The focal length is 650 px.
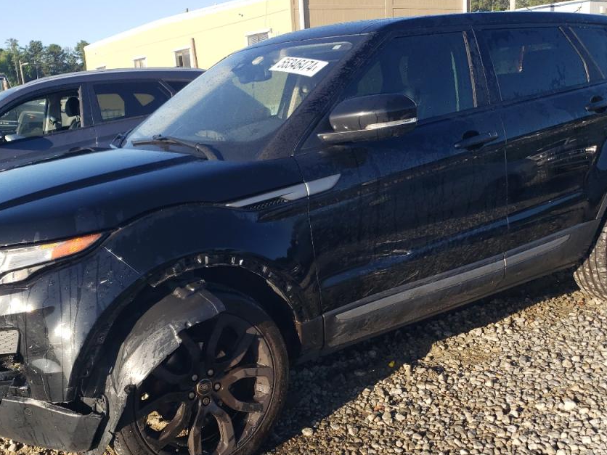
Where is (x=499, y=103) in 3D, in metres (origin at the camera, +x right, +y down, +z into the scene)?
(1.10, -0.70, 3.78)

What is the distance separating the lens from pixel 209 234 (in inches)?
106

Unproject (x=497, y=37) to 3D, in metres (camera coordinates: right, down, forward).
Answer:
(1.14, -1.11, 3.94)

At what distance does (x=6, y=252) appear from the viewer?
2.40 m

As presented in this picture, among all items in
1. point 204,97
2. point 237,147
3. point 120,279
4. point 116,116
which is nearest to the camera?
point 120,279

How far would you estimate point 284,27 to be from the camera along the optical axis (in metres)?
26.0

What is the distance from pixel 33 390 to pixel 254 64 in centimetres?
226

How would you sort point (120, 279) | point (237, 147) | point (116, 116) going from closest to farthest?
point (120, 279), point (237, 147), point (116, 116)

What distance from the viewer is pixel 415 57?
3.60 meters

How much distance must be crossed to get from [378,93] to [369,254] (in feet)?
2.86

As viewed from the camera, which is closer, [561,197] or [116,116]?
[561,197]

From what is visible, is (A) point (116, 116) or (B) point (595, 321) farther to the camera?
(A) point (116, 116)

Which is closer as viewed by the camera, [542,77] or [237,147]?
[237,147]

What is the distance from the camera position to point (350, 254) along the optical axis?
3.08 meters

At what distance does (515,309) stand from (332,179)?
2181mm

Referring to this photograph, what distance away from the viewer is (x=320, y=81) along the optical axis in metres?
3.26

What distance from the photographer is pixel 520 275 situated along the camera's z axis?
3.86m

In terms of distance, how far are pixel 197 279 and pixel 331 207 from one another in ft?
2.37

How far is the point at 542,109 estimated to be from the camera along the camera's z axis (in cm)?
392

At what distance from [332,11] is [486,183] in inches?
955

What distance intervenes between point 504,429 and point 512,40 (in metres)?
2.31

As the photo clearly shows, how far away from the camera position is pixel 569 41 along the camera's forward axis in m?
4.36

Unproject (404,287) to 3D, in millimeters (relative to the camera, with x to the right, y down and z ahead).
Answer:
(511, 306, 3309)
